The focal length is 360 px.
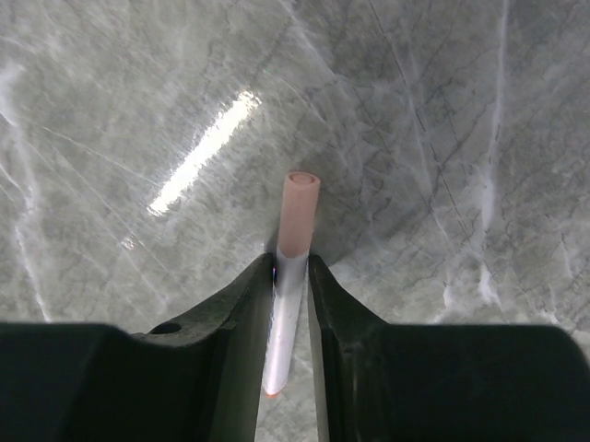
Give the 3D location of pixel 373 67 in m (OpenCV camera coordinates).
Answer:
(0.022, -0.046, 0.110)

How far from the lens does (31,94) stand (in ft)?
0.412

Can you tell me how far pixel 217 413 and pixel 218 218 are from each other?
8.7 cm

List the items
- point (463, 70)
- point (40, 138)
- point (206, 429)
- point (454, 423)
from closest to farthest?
1. point (454, 423)
2. point (206, 429)
3. point (463, 70)
4. point (40, 138)

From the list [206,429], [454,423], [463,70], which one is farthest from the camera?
[463,70]

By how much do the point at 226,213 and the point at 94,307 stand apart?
9.4 cm

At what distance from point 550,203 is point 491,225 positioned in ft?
0.067

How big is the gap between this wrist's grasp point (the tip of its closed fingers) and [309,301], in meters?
0.021

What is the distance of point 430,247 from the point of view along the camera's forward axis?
0.141 metres

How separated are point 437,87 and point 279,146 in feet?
0.177

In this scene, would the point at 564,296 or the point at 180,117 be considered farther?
the point at 564,296

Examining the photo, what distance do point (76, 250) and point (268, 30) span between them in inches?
5.00

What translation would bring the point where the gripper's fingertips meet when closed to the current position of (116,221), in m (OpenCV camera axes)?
(-0.072, -0.017, 0.001)

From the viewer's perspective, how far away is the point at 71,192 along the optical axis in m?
0.145

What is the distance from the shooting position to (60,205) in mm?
149

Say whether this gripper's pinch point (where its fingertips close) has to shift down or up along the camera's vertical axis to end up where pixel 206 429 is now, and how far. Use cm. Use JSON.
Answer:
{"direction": "down", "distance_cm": 2.1}

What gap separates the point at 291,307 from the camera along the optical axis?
156 millimetres

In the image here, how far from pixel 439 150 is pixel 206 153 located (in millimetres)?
81

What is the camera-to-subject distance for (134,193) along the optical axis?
142 millimetres

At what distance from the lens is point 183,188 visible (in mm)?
139

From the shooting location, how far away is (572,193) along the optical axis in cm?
12.4

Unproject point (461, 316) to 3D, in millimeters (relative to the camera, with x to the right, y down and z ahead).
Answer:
(70, 43, 158)

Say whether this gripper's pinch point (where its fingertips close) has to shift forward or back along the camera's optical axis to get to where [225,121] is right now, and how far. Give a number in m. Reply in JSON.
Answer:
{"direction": "back", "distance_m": 0.026}

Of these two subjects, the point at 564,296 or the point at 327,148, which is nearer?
the point at 327,148

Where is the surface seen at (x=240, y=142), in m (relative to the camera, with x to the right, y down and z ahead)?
(-0.022, -0.027, 0.127)

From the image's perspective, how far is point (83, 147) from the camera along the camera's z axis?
0.134 m
